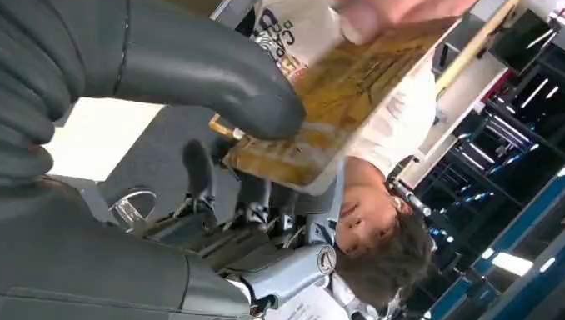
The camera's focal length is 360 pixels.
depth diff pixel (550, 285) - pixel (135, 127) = 2.15 metres
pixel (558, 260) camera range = 2.77 metres
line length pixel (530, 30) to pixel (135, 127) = 2.63 metres
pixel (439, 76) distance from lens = 2.23 metres
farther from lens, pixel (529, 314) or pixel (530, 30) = pixel (529, 314)
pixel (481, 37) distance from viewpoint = 2.18 metres
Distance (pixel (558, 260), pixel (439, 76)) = 1.93 metres
